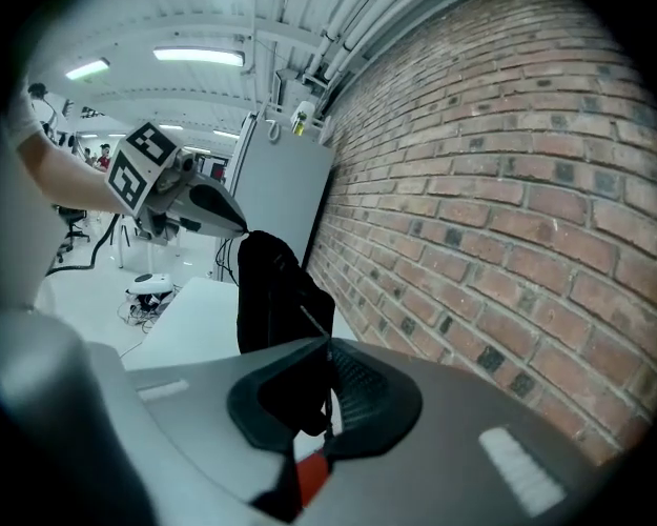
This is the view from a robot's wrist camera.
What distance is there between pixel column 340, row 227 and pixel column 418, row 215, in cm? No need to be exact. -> roughly 45 centimeters
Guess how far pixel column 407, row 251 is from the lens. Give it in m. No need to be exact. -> roughly 0.40 meters
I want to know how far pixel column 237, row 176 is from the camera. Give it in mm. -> roughly 704 millimeters
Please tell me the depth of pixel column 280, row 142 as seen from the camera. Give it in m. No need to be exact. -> roughly 0.71 meters
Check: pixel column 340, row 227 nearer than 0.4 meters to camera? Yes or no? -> no
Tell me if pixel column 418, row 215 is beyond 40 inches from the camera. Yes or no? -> no
